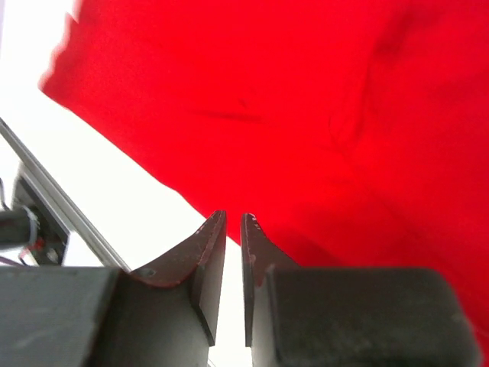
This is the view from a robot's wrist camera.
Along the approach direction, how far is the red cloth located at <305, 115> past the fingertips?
roughly 92mm
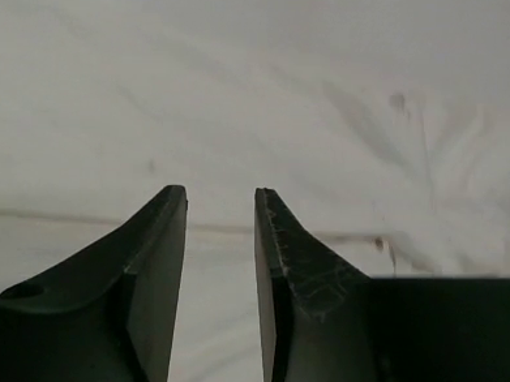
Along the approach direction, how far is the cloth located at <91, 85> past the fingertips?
roughly 112mm
